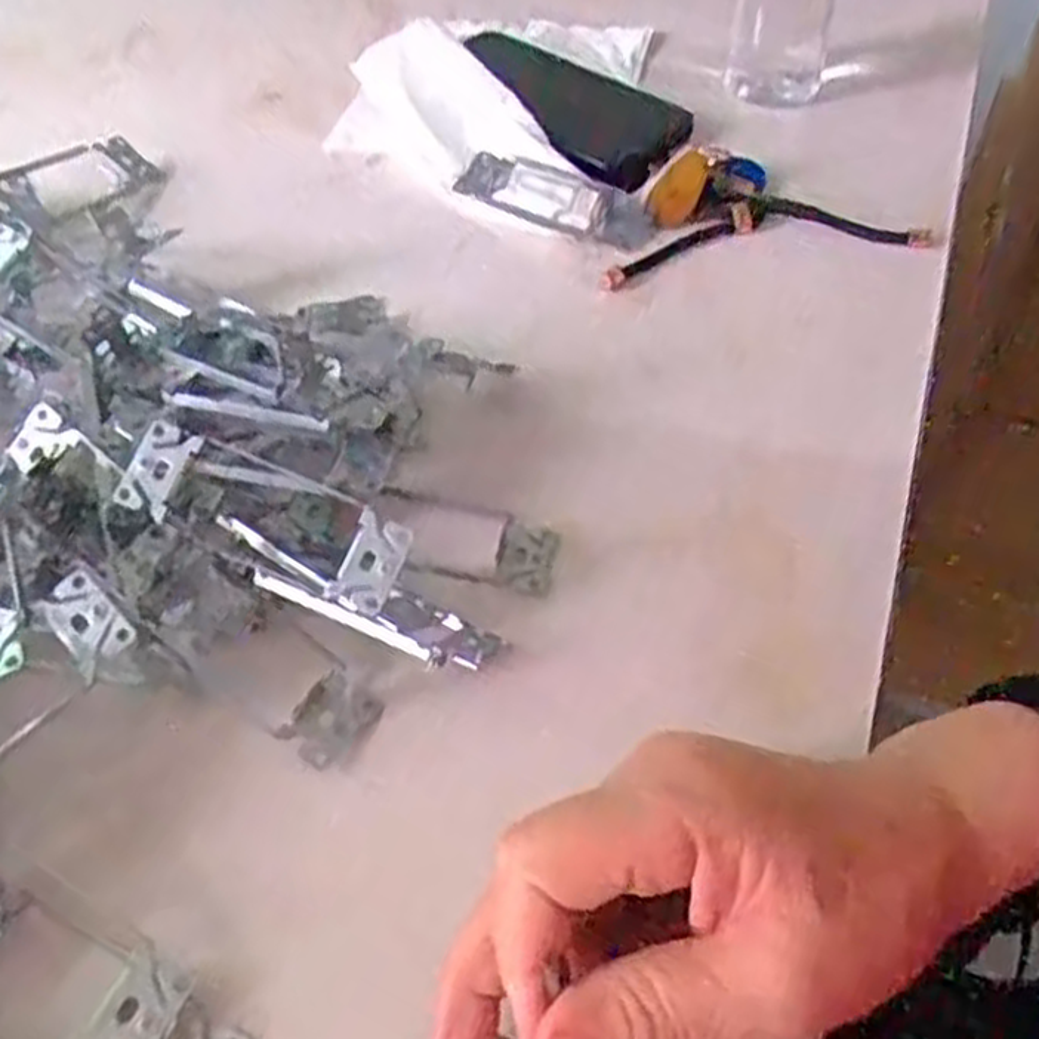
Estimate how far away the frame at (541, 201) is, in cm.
55.3
